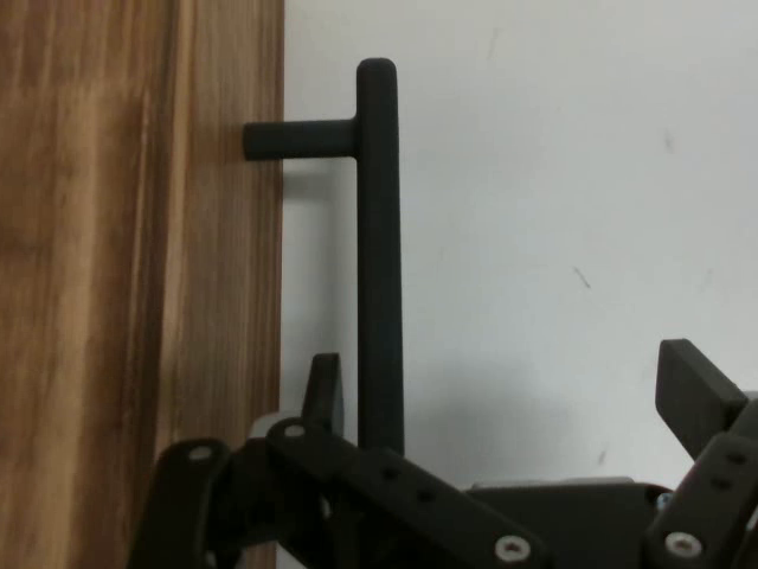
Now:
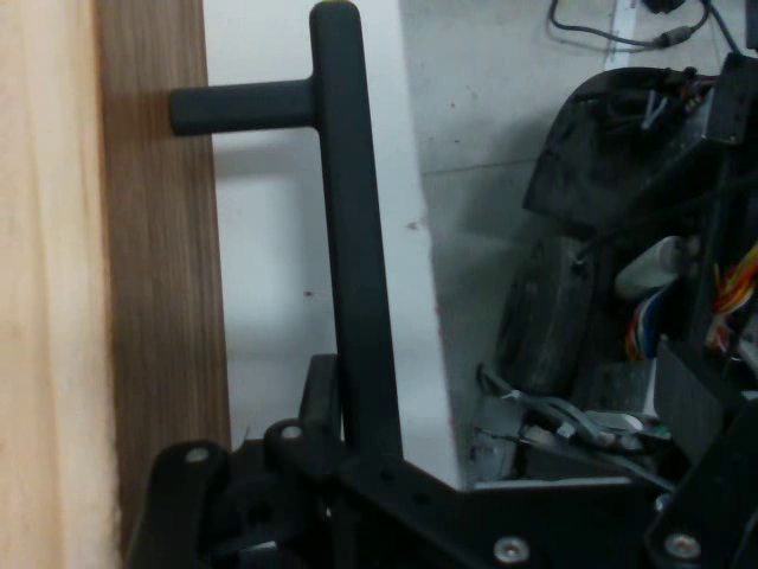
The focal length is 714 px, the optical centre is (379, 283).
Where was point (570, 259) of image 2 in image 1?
out of view
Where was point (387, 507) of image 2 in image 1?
on the gripper
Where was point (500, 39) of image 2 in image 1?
out of view
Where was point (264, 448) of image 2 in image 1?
on the gripper
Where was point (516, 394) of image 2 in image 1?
out of view
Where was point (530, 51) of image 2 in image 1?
out of view
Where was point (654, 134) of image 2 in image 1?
out of view
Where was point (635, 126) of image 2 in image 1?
out of view
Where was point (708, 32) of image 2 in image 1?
out of view
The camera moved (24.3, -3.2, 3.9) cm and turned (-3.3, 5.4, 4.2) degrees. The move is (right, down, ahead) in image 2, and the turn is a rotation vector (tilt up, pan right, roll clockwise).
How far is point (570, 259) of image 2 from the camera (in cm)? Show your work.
Match in image 1: out of view, so can't triangulate
Depth by eye ~ 63.3 cm
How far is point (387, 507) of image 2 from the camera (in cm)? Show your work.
Match in image 1: it moves with the camera, so can't triangulate
Depth by eye ~ 10.6 cm
